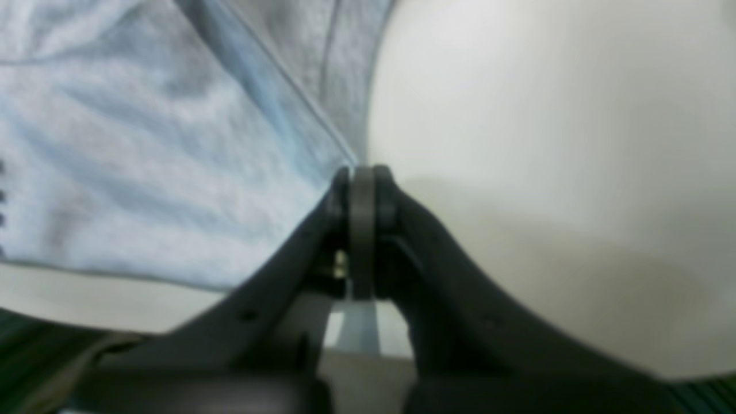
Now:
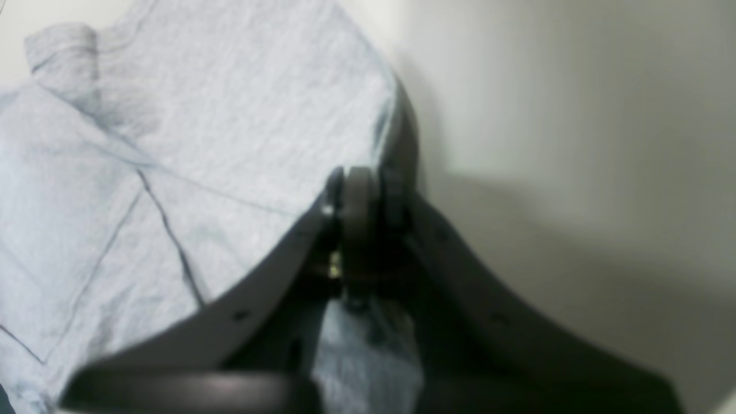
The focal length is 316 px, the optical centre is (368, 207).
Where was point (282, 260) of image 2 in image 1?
on the gripper
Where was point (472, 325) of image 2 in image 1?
on the gripper
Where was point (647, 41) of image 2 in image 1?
out of view
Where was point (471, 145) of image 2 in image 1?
out of view
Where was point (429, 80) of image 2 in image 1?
out of view
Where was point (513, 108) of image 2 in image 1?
out of view
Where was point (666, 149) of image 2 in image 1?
out of view
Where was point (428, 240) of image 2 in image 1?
on the gripper
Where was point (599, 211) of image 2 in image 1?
out of view
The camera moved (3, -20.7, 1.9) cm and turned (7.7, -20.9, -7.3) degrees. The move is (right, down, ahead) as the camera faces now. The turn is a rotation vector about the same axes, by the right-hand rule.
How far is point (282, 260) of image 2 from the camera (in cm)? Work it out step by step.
Match in image 1: it moves with the camera, so can't triangulate
Depth ≈ 7.5 cm
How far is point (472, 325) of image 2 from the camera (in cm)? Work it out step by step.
Match in image 1: it moves with the camera, so can't triangulate
Depth ≈ 5.7 cm
